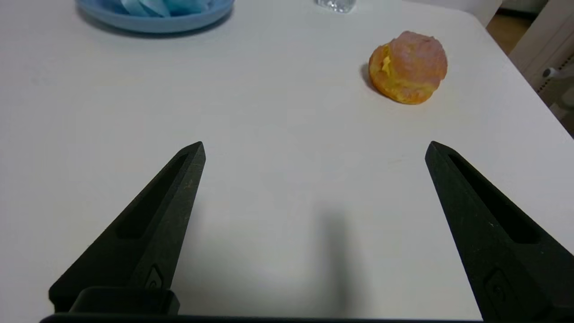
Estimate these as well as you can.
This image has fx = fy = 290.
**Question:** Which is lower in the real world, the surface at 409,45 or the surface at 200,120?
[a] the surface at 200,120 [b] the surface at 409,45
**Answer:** [a]

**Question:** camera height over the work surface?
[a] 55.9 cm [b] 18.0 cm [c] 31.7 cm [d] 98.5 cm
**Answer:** [b]

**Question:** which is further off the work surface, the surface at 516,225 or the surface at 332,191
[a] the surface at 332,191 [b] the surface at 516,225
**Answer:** [b]

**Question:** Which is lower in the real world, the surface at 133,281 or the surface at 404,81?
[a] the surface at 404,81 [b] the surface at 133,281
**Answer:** [a]

